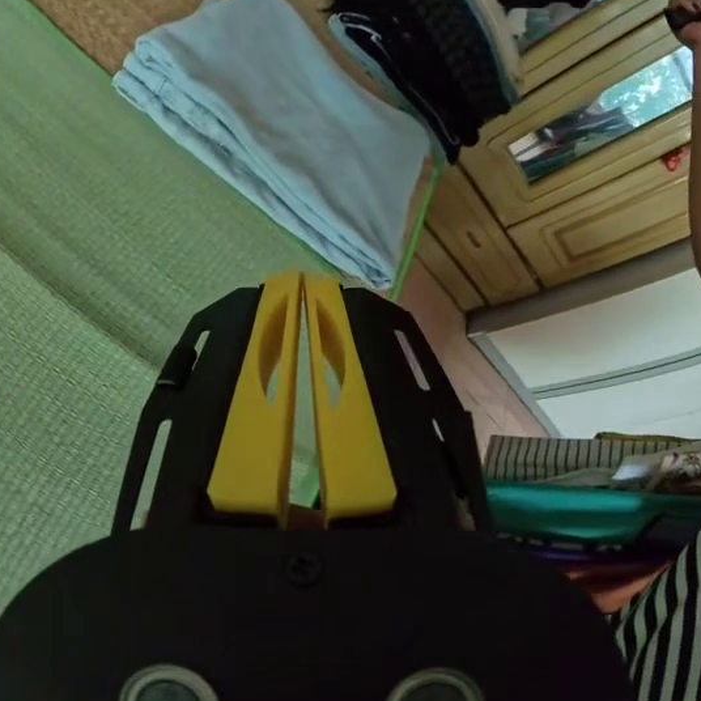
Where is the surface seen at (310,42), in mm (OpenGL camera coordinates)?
(-70, 682, -636)

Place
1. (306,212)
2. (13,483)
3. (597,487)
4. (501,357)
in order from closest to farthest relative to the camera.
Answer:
(13,483) → (306,212) → (597,487) → (501,357)

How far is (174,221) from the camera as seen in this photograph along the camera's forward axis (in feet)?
1.524

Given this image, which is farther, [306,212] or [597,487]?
[597,487]

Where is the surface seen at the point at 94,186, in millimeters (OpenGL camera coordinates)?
(-344, 214, -386)

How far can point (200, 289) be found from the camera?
0.480m

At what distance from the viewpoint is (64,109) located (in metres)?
0.356

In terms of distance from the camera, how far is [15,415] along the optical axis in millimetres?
293

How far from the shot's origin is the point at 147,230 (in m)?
0.435

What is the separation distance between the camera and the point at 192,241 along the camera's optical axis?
48.1cm

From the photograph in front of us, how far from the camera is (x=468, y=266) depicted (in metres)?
2.192

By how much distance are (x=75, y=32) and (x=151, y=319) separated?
21.93 inches

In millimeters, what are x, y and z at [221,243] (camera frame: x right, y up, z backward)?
(-192, 157, -512)

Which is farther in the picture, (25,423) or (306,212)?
(306,212)

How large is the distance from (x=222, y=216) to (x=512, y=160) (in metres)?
1.598

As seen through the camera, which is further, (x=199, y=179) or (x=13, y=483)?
(x=199, y=179)

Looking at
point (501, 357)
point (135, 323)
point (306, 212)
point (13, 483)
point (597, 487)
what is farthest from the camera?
point (501, 357)

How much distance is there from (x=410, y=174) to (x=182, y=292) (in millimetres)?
581

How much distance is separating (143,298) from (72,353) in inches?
4.57

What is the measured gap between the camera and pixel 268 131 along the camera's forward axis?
538mm

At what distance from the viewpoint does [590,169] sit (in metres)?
1.427

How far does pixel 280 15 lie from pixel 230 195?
489 mm

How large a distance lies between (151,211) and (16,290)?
21.7 centimetres
